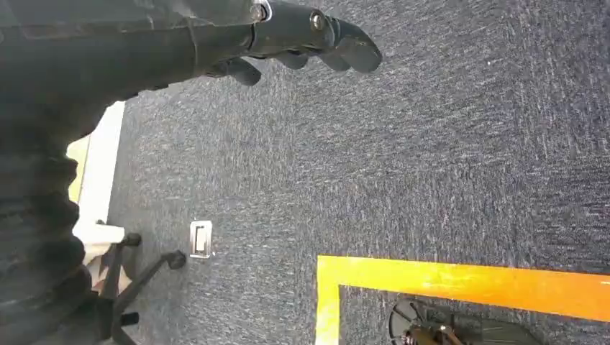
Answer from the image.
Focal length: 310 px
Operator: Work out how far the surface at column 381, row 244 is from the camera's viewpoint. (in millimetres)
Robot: approximately 619 mm
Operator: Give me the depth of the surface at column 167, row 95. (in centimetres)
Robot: approximately 128.3 cm
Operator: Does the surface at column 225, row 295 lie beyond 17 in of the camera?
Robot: yes
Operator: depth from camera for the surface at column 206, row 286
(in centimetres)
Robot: approximately 99.6 cm
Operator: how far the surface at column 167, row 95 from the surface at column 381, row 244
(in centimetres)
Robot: approximately 110.3 cm
